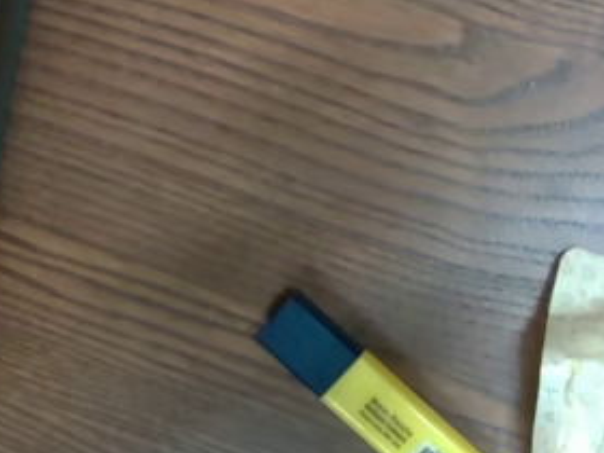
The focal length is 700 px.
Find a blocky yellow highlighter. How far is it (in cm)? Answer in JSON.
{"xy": [335, 367], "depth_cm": 25.1}
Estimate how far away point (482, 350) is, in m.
0.263
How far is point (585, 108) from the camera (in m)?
0.248
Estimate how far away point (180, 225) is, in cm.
26.6
